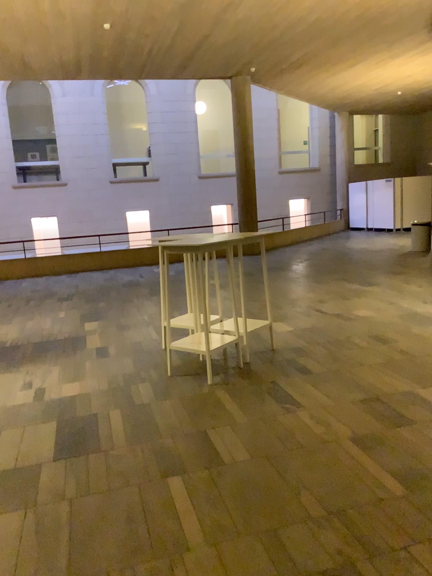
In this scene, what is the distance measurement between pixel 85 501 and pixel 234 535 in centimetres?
82

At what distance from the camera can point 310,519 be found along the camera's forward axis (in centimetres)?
220

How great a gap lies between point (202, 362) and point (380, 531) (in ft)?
8.07

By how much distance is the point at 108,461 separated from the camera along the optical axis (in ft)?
9.34

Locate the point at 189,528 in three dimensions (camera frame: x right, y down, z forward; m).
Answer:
(-0.12, 1.14, 2.19)

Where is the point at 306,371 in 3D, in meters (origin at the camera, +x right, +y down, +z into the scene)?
(0.78, 0.77, 4.08)

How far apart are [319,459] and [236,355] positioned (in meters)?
1.83

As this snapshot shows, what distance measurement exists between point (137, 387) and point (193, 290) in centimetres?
100

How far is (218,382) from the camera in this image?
13.0 feet

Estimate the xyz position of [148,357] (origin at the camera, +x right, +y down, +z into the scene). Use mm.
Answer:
(-657, 752, 4715)

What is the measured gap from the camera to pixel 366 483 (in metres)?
2.44

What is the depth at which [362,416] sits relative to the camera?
10.5ft

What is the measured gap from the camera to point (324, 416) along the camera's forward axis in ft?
10.6

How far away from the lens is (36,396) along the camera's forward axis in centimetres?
397

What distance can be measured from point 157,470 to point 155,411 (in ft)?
2.64

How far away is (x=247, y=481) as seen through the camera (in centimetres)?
254

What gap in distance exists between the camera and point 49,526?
2.28 metres
